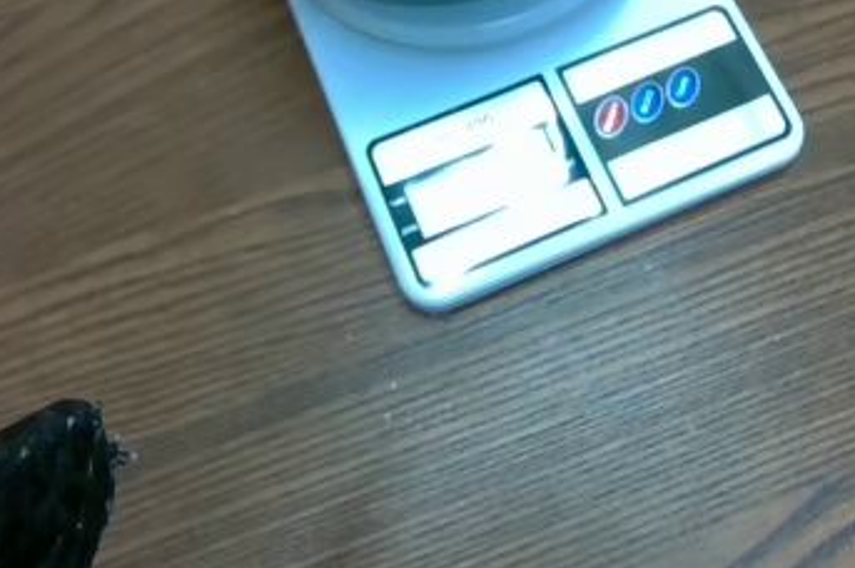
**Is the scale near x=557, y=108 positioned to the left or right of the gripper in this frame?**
right

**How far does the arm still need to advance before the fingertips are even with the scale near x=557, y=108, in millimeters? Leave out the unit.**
196

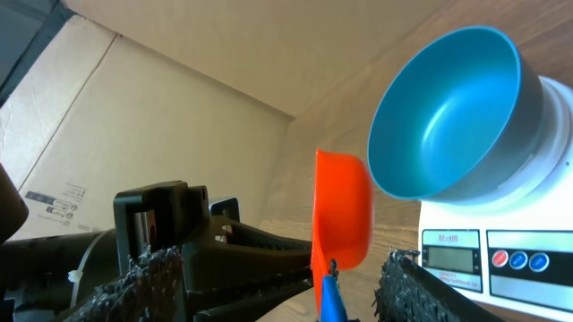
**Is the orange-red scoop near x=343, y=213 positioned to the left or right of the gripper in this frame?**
right

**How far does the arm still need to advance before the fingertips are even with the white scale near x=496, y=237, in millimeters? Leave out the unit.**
133

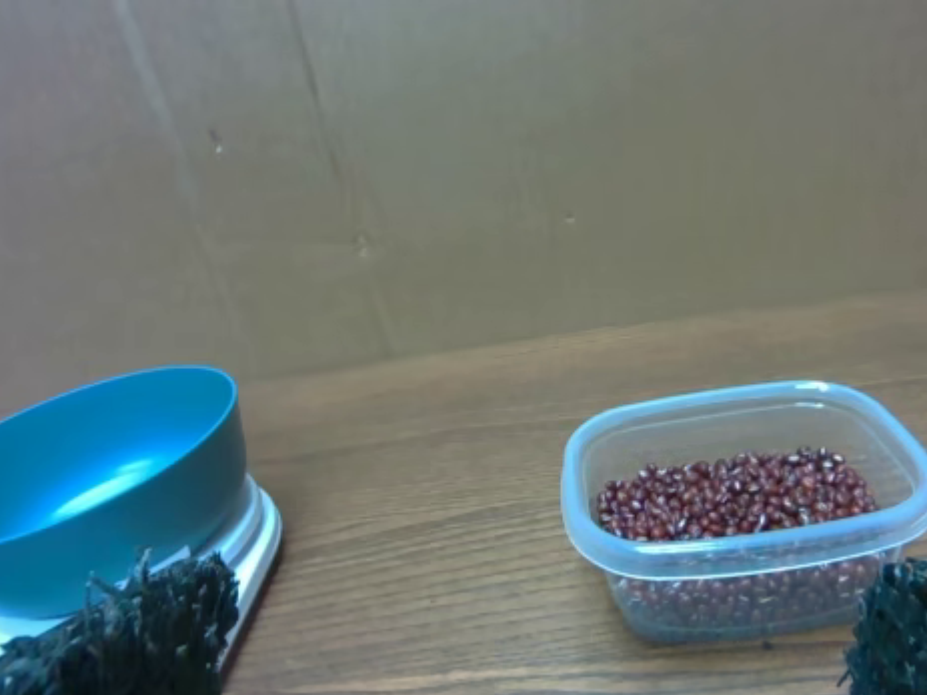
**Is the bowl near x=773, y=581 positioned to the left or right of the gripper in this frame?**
right

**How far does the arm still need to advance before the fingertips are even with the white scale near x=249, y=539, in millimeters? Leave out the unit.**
220

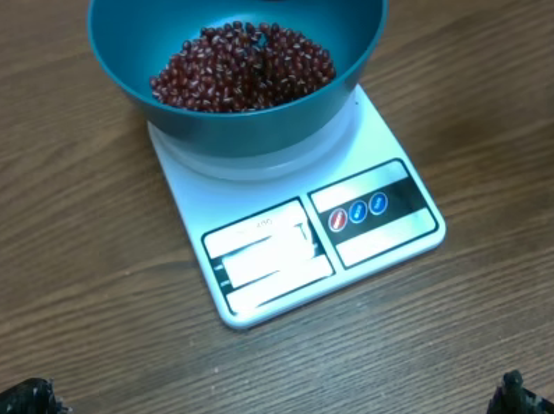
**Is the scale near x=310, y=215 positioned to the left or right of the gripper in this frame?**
right

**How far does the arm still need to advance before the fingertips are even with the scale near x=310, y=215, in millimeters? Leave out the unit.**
196

